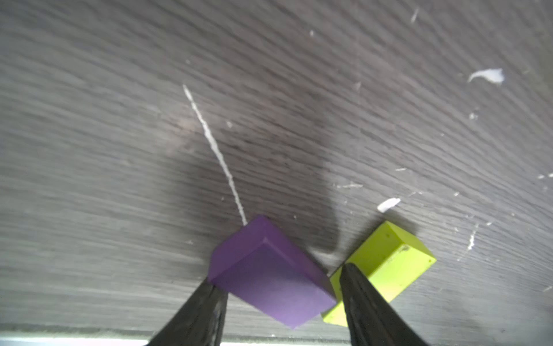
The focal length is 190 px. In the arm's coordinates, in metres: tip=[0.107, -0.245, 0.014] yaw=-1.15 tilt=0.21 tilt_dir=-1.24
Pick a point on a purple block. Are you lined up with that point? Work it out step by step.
Purple block: pixel (260, 267)
Spot straight below the gripper: (282, 275)
Offset right in the picture ~ -0.011 m
Offset up in the picture ~ 0.021 m
Picture right, in the arm's axes = (cos(yaw), sin(yaw)) = (cos(-1.15), sin(-1.15)) = (0.408, -0.913)
Picture up, in the arm's axes = (-sin(yaw), cos(yaw)) = (0.913, 0.408)
Move = offset right * picture right + offset up * picture up = -0.011 * (0.408, -0.913) + 0.021 * (0.913, 0.408) = (0.015, 0.019) m
Target = tip + move = (0.107, -0.245) + (0.015, 0.019) = (0.122, -0.226) m
Distance to move = sqrt(0.015**2 + 0.019**2) = 0.024 m
Lined up (within 0.02 m)? 0.024 >= 0.02, so no
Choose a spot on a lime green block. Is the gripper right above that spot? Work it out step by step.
Lime green block: pixel (392, 257)
Spot straight below the gripper: (282, 275)
Offset right in the picture ~ 0.049 m
Offset up in the picture ~ 0.014 m
Picture right, in the arm's axes = (cos(yaw), sin(yaw)) = (cos(-1.15), sin(-1.15)) = (0.408, -0.913)
Picture up, in the arm's axes = (-sin(yaw), cos(yaw)) = (0.913, 0.408)
Move = offset right * picture right + offset up * picture up = 0.049 * (0.408, -0.913) + 0.014 * (0.913, 0.408) = (0.033, -0.039) m
Target = tip + move = (0.107, -0.245) + (0.033, -0.039) = (0.140, -0.284) m
Distance to move = sqrt(0.033**2 + (-0.039)**2) = 0.051 m
Lined up (within 0.02 m)? 0.051 >= 0.02, so no
